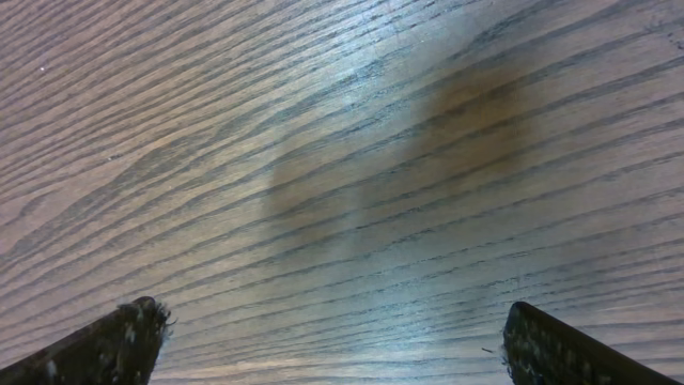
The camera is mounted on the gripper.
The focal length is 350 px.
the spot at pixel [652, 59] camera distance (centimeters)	10.6
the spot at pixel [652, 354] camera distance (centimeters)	13.3
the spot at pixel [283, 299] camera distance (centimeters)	16.6
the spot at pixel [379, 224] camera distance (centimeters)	14.3
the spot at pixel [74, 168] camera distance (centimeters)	17.1
